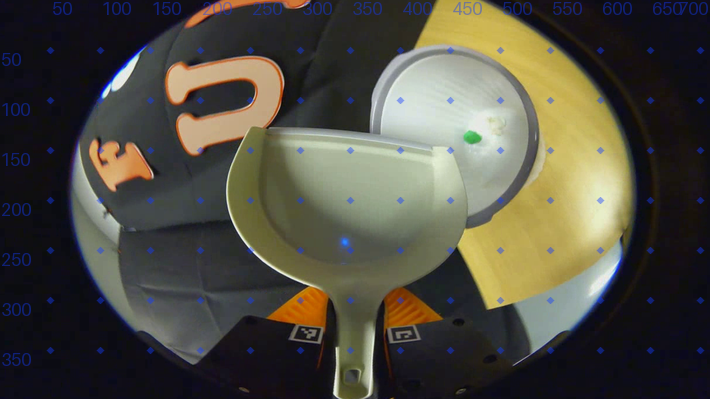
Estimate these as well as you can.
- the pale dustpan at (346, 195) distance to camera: 15.7 cm
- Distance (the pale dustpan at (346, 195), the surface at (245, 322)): 12.9 cm
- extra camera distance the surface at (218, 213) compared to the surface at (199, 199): 9.6 cm
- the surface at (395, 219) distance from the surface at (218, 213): 69.5 cm
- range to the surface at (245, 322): 6.0 cm
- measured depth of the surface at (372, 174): 15.8 cm
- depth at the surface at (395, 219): 15.8 cm
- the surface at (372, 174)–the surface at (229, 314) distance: 99.5 cm
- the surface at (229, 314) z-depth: 58.0 cm
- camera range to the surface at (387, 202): 15.9 cm
